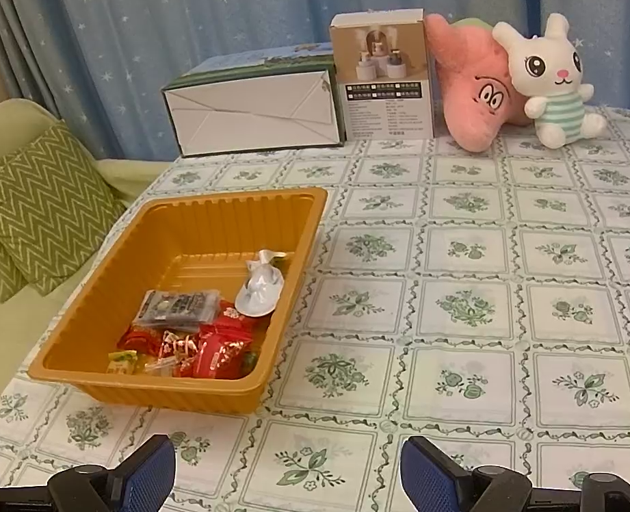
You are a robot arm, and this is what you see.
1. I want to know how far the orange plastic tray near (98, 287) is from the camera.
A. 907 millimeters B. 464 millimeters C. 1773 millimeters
B.
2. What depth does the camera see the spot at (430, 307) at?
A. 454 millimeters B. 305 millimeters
A.
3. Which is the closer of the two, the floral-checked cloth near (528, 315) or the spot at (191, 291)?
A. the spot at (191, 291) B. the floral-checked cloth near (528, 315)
B.
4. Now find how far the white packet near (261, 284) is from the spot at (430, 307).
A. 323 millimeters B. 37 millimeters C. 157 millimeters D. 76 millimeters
C.
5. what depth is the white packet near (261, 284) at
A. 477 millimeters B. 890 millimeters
A.
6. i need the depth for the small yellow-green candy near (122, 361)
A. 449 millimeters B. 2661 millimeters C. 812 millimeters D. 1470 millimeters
A.
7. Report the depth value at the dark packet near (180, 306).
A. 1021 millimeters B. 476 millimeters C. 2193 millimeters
B.
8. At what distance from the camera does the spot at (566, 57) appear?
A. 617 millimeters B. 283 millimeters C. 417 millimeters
A.
